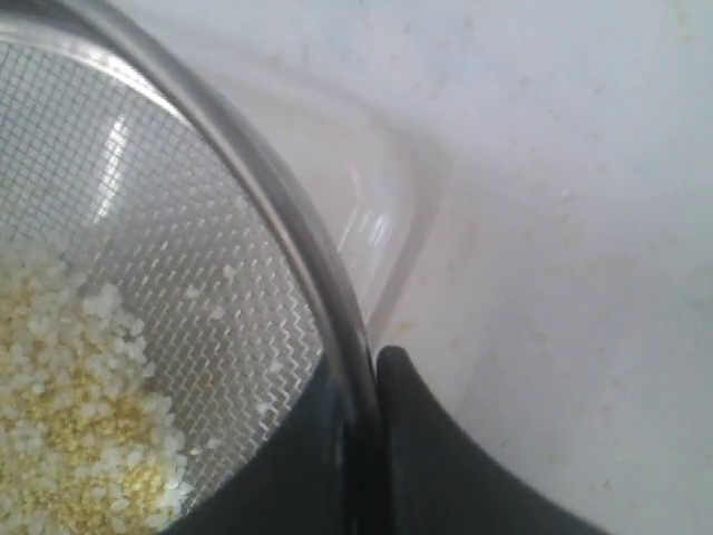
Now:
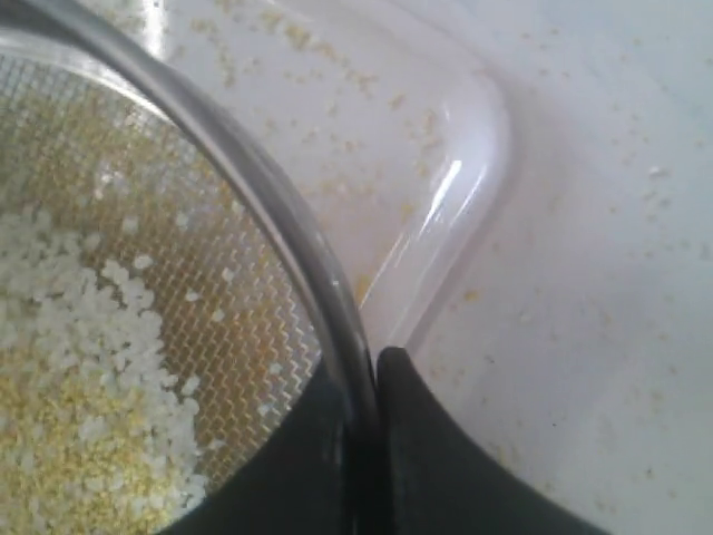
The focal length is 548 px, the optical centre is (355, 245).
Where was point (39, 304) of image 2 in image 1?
out of view
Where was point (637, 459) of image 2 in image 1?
[602, 484]
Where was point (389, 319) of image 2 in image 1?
hidden
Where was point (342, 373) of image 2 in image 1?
on the gripper
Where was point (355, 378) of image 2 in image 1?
on the gripper
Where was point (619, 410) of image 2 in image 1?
[578, 436]
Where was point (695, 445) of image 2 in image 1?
[660, 466]
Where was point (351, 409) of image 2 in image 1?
on the gripper
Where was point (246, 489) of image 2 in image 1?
on the gripper
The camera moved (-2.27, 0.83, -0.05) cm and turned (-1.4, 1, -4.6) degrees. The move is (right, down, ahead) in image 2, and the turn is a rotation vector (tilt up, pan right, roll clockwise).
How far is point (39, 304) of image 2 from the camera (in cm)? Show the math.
Same point in image 1: out of view, so can't triangulate
Depth by eye ≈ 14.2 cm
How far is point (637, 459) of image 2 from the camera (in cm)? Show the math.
Same point in image 1: (602, 484)
Lens distortion: small
Corrected for the turn = (602, 484) rotated by (1.4, -1, 4.6) degrees = (569, 485)
Disparity in x = 569 - 637 = -68 px
Pixels from centre = 569 - 355 = 214 px
Depth = (focal length * move right - pixels from centre * move ahead) / disparity = (548 * (-2.27) - 214 * (-0.05)) / (-68) = (-1243.96 - (-10.7)) / (-68) = -1233.26 / (-68) = 18.1 cm
